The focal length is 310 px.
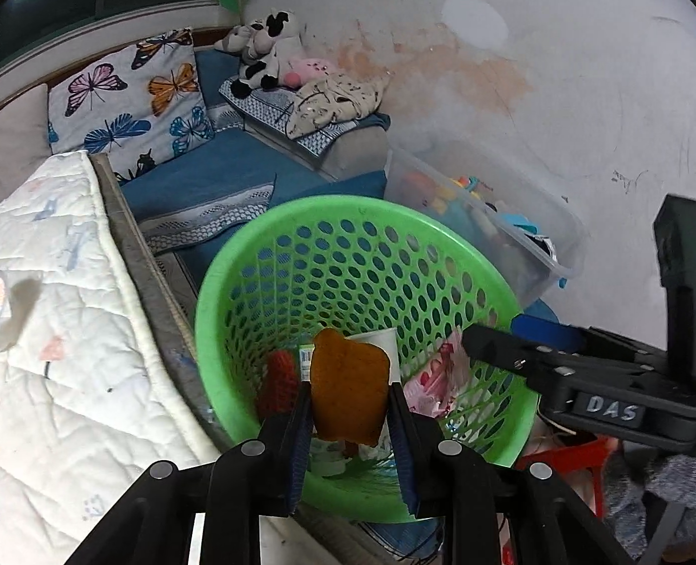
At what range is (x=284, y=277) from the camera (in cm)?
29.5

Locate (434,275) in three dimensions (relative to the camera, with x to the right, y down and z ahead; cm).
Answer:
(9.3, -0.8, 32.1)

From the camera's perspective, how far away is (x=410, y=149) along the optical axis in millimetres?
669

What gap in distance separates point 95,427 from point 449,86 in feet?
3.10

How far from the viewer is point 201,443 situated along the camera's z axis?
0.13 metres

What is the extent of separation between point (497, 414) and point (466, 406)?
0.174 ft

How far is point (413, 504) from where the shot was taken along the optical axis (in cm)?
5.9

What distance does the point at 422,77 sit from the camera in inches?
28.61

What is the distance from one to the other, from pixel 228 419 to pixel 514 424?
0.635 ft

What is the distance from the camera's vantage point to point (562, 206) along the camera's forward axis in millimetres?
610

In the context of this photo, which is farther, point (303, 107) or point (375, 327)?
point (303, 107)

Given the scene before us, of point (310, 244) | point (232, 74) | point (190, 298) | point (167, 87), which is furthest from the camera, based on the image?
point (232, 74)

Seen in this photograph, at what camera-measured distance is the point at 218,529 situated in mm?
41

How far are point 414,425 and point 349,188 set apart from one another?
2.746 feet

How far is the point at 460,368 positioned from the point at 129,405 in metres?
0.28

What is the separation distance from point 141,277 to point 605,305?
3.090 ft

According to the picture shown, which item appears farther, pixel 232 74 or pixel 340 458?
pixel 232 74

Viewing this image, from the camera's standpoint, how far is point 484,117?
66.4 cm

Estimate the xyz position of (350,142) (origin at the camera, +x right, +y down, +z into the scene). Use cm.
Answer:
(0.6, -40.0, 81.2)

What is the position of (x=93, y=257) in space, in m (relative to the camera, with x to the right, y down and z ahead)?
(-0.212, -0.028, 0.192)

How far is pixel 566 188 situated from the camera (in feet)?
1.93

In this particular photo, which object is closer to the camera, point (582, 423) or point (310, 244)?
point (582, 423)

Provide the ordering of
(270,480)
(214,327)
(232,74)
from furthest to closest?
(232,74), (214,327), (270,480)
